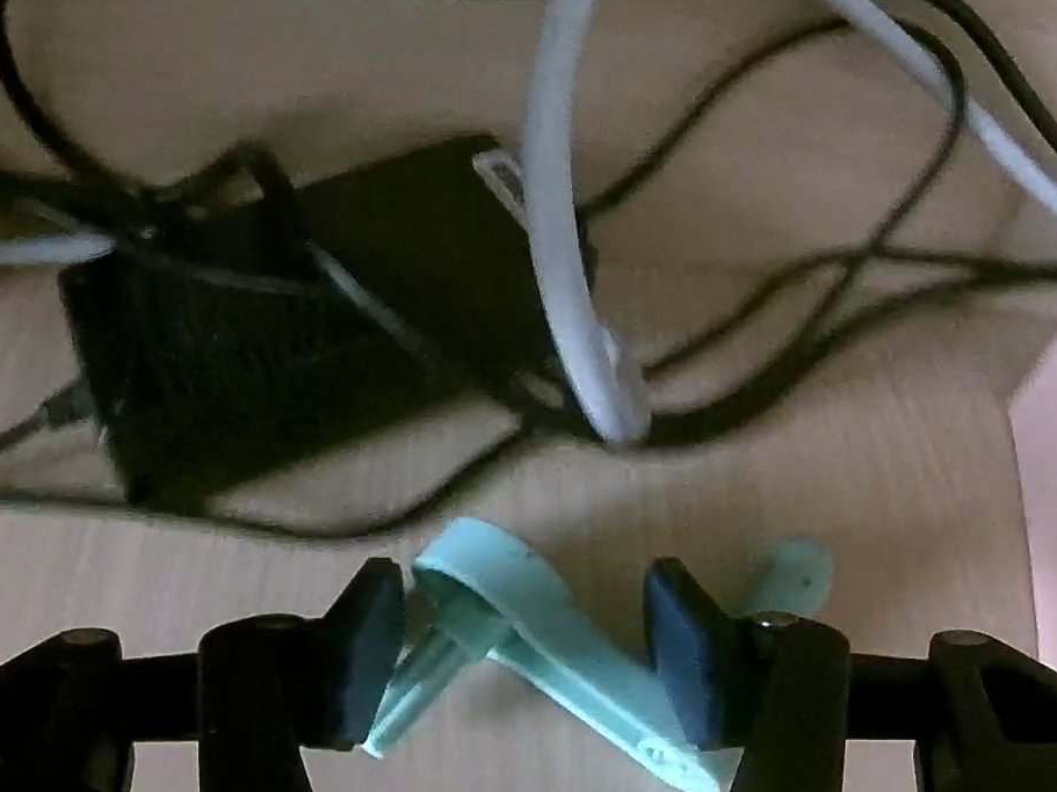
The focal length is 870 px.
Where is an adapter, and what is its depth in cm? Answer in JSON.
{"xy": [216, 385], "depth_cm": 15.7}
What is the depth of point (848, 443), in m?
0.20
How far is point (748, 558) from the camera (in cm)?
18.0
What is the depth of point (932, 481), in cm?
20.0
